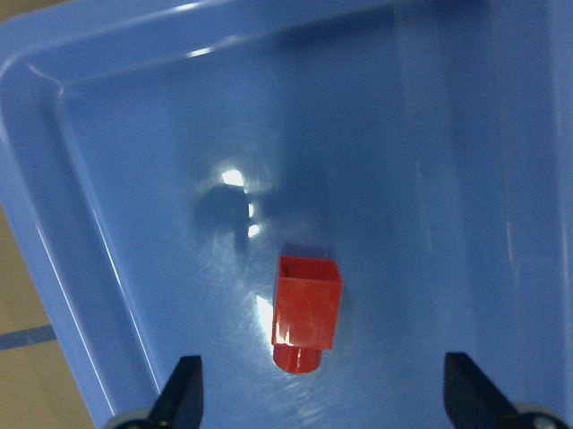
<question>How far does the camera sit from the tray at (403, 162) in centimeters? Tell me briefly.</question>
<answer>About 21.8cm from the camera.</answer>
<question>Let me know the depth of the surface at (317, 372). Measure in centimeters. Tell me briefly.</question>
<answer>Estimated at 24.8cm.</answer>
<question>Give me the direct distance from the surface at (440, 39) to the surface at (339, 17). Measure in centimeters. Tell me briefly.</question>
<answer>Somewhere around 5.1cm.</answer>
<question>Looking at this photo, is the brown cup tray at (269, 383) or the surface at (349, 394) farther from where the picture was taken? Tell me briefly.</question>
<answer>There isn't a brown cup tray in this view.</answer>
